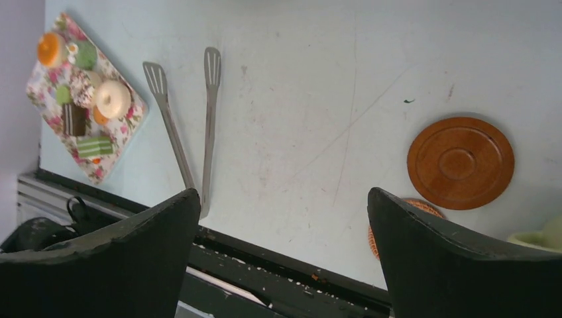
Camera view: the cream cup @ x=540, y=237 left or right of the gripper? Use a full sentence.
To bring the tool in line with the cream cup @ x=540, y=237, nudge it right.
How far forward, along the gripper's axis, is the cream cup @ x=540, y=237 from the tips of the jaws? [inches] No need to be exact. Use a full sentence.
Depth-wise, along the approach, the cream cup @ x=540, y=237 lies in front of the fingers by 2 inches.
